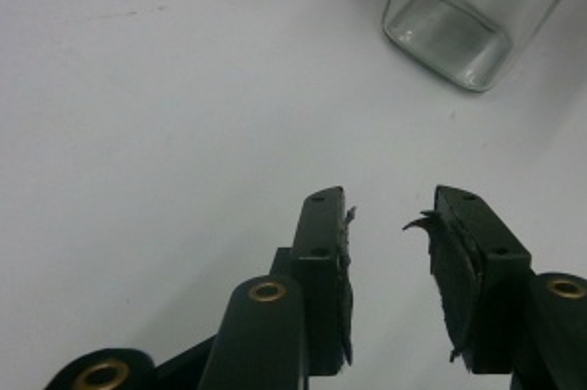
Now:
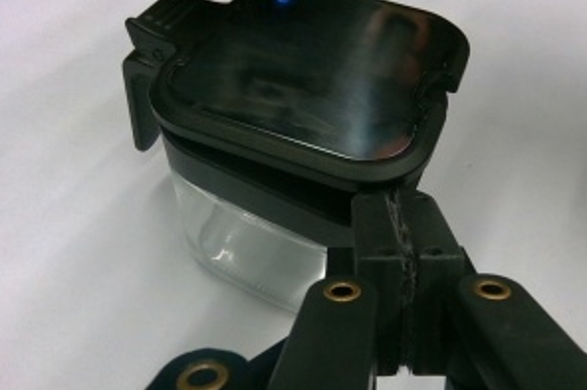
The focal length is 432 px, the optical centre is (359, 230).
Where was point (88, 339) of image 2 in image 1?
[310, 73]
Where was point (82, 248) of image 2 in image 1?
[302, 17]
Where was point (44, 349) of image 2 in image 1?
[282, 72]
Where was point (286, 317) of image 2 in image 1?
[446, 92]
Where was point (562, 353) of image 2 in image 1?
on the gripper
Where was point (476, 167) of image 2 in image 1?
out of view
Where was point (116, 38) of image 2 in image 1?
out of view
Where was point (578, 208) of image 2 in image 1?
out of view
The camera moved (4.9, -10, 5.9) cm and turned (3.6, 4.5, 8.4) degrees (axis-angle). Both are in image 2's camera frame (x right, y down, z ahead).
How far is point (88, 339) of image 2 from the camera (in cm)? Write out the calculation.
Match in image 1: (310, 73)
Lens distortion: small
With the camera's turn undone = (310, 73) rotated by (-3.6, -4.5, -8.4) degrees = (256, 112)
Disparity in y = 112 − 339 = -227 px
Pixels from centre = 112 − 230 = -118 px
Depth = (focal length × move down − pixels from centre × move ahead) / disparity = (432 × (-10) − (-118) × 5.9) / (-227) = (-4320 − (-696.2)) / (-227) = -3623.8 / (-227) = 16.0 cm
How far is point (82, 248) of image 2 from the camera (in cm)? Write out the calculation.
Match in image 1: (302, 17)
Lens distortion: small
With the camera's turn undone = (302, 17) rotated by (-3.6, -4.5, -8.4) degrees = (241, 59)
Disparity in y = 59 − 248 = -189 px
Pixels from centre = 59 − 230 = -171 px
Depth = (focal length × move down − pixels from centre × move ahead) / disparity = (432 × (-10) − (-171) × 5.9) / (-189) = (-4320 − (-1008.9)) / (-189) = -3311.1 / (-189) = 17.5 cm
